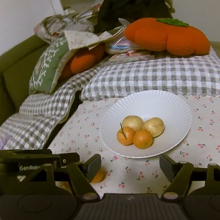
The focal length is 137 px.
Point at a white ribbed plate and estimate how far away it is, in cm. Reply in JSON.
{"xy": [177, 113], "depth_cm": 30.5}
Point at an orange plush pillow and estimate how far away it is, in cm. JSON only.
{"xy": [166, 36], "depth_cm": 39.0}
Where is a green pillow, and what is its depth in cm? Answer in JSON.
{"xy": [47, 67], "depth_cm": 47.5}
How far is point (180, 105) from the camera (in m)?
0.308
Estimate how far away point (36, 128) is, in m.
0.397
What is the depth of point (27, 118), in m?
0.482
